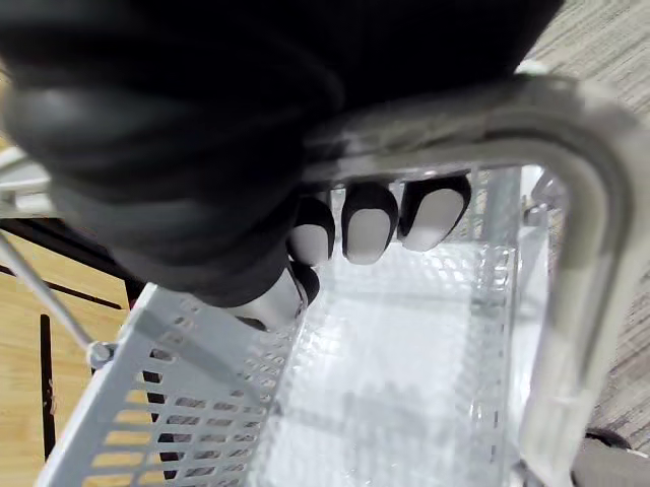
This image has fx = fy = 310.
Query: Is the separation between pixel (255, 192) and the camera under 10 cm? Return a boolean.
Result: True
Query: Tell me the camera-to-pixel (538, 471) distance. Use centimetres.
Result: 8.9 cm
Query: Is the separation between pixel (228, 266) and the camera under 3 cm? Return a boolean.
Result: False
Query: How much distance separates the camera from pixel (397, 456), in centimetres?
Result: 28.8 cm
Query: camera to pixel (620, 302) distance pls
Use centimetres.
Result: 5.6 cm
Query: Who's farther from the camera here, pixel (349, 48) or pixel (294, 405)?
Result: Pixel (294, 405)
